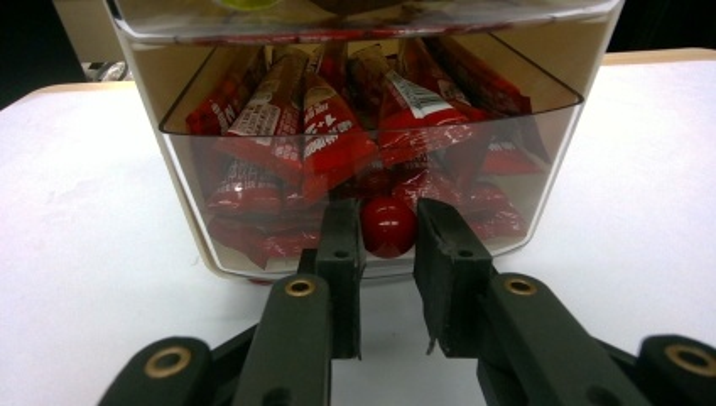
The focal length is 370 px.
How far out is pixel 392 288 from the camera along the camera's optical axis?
157 mm

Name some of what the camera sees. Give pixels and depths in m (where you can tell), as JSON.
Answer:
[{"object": "clear snack bin", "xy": [556, 170]}, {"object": "red knob", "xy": [389, 227], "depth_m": 0.090}]

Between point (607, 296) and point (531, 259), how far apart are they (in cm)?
3.2

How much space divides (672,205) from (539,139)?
137 millimetres

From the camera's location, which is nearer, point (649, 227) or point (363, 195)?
point (363, 195)

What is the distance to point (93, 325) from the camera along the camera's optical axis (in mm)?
146

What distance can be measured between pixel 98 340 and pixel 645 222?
9.97 inches

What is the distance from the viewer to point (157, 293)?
0.158 m

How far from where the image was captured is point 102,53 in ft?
4.651

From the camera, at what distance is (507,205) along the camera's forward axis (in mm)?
127

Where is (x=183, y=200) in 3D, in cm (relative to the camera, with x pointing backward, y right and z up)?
(-11.7, -5.6, 0.1)

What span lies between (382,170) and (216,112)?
0.187ft

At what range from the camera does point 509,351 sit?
61mm

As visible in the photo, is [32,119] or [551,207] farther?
[32,119]

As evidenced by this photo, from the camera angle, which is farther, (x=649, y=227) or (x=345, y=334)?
(x=649, y=227)

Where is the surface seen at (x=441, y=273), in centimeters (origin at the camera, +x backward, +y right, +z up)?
(-7.9, 1.8, -1.5)

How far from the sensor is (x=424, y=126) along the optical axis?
104 mm

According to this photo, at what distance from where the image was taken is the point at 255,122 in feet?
0.380
